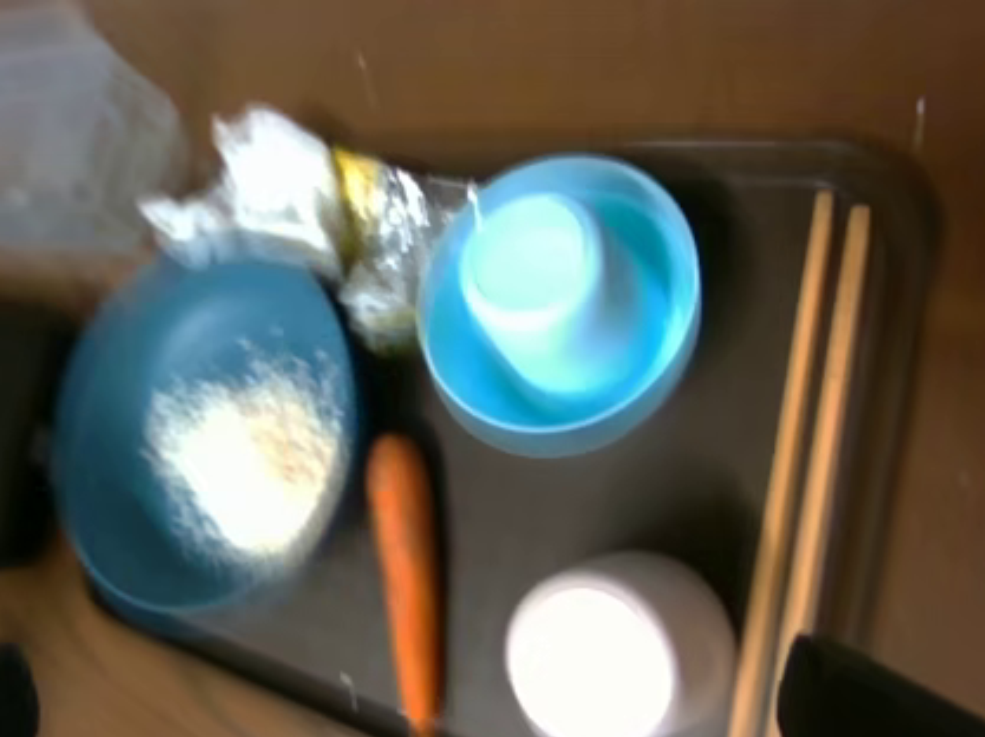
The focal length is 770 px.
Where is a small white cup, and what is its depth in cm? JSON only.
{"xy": [546, 284], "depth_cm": 27.9}
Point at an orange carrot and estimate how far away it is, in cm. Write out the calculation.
Pixel: (400, 492)
Opposite edges: (390, 434), (436, 731)
Size in pixels = sqrt((436 - 390)^2 + (731 - 434)^2) = 301 px
Physical size: about 14.0 cm
Depth = focal length * physical size / size in pixels = 770 * 14.0 / 301 = 35.8 cm
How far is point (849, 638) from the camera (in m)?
0.28
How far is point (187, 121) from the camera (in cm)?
52.6
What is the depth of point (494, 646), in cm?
34.9
